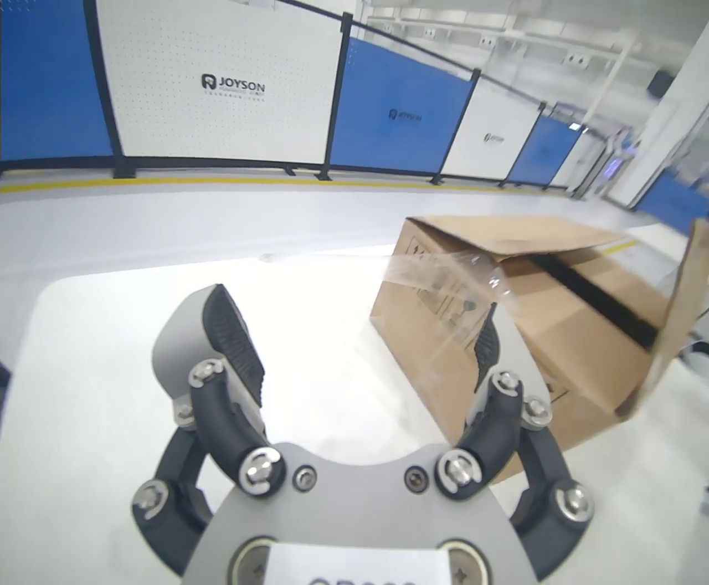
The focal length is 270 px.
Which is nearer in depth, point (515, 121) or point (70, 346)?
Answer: point (70, 346)
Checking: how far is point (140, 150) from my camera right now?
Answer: 1.67 m
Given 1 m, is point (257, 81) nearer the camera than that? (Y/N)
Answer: N
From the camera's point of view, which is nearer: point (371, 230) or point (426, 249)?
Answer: point (426, 249)
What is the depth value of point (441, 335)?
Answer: 0.26 m
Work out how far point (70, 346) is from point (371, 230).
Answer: 1.83 m
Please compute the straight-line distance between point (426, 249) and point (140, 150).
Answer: 2.28 m
